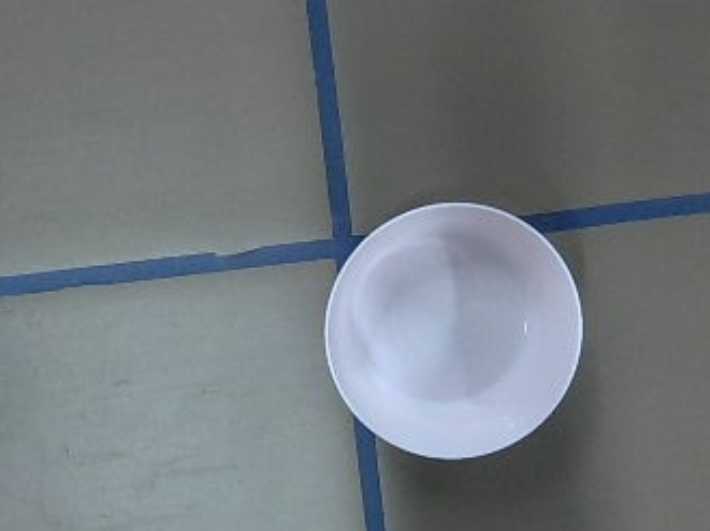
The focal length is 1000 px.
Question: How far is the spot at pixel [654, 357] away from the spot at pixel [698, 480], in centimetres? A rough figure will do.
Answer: 7 cm

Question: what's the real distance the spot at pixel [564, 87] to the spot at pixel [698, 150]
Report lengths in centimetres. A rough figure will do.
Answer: 7 cm

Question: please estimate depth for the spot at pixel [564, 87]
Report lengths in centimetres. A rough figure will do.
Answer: 49 cm

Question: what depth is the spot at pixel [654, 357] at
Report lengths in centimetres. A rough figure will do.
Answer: 51 cm

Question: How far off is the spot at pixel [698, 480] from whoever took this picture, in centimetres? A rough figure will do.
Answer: 51 cm

